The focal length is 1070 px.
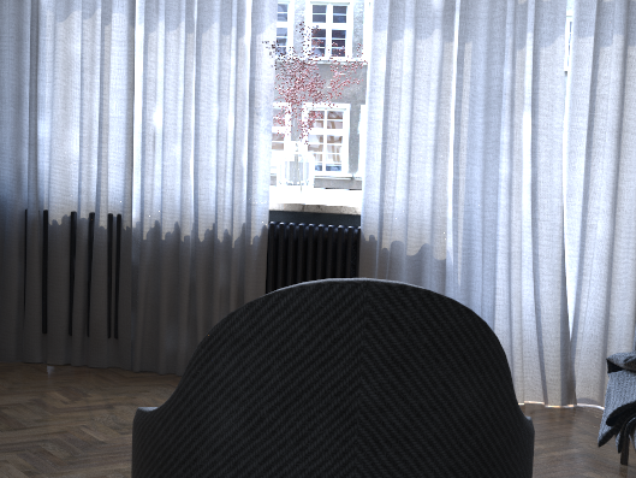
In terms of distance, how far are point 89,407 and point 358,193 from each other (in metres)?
1.72

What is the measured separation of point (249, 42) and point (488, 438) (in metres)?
3.72

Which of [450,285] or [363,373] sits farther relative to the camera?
[450,285]

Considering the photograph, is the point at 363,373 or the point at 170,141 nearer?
the point at 363,373

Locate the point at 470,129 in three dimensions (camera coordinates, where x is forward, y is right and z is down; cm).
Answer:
(472, 68, -48)

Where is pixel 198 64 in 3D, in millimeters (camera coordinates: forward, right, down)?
(4956, -537, -788)

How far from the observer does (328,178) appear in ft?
17.4

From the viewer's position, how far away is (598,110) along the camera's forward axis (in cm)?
460

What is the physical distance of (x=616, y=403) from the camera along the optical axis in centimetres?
304

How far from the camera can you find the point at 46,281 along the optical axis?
5222 mm

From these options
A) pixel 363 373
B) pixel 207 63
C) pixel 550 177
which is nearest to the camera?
pixel 363 373

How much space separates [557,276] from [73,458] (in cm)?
226

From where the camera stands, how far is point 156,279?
5.09 m

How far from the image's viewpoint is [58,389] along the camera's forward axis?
462cm

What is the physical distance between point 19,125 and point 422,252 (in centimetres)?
201

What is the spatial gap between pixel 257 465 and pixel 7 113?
13.6 ft

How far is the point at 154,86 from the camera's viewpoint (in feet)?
16.5

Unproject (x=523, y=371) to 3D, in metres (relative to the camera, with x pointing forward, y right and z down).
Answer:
(4.72, 0.92, 0.59)

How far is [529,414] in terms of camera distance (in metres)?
4.46

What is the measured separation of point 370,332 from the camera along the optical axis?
1.36m

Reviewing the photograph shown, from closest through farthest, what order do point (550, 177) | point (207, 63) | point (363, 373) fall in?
1. point (363, 373)
2. point (550, 177)
3. point (207, 63)

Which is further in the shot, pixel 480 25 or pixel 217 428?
pixel 480 25

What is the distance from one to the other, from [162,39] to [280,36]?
604 millimetres
